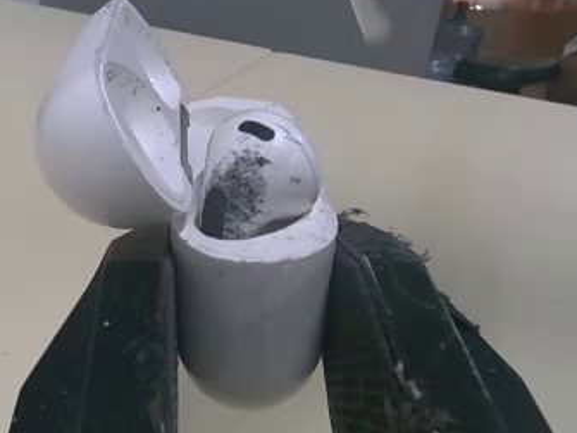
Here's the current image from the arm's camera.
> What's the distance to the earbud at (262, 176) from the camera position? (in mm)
That's 80 millimeters.
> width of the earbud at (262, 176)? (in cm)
I'd estimate 1.4 centimeters.
